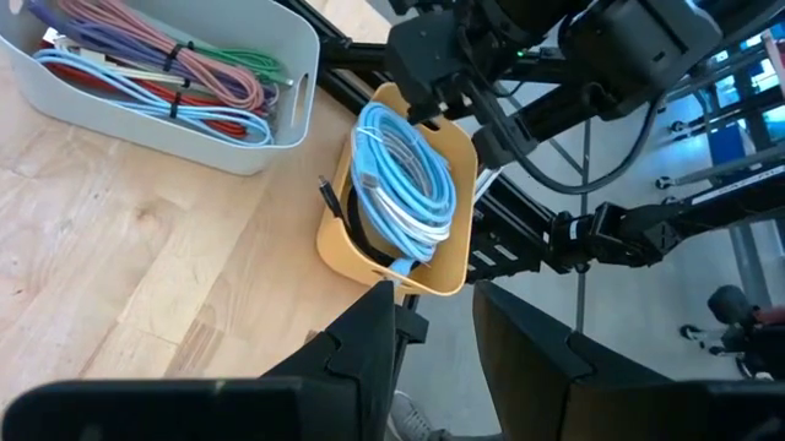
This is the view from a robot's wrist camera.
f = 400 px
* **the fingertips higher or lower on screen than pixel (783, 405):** higher
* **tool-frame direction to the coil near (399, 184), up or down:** down
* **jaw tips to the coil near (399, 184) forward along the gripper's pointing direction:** 252mm
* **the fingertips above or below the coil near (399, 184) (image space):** below
